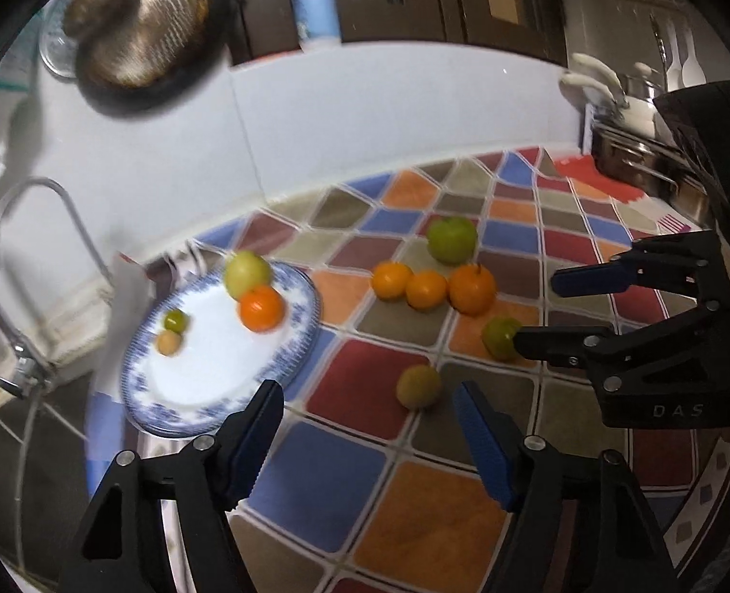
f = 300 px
**Question:** depth from camera for pixel column 396, row 448
No need to be exact.
**Answer:** Roughly 157 mm

**Question:** Find out if pixel column 337, row 145 is farther than 200 mm from the camera
Return a boolean.
**Answer:** True

**Question:** If you measured from the camera, how much farther would pixel column 209, row 199 be than pixel column 447, row 505? No need to be exact.
**Answer:** Roughly 229 mm

**Question:** I'm wondering how far pixel column 493, row 529 is from pixel column 337, row 145. No need to be exact.
**Answer:** Roughly 444 mm

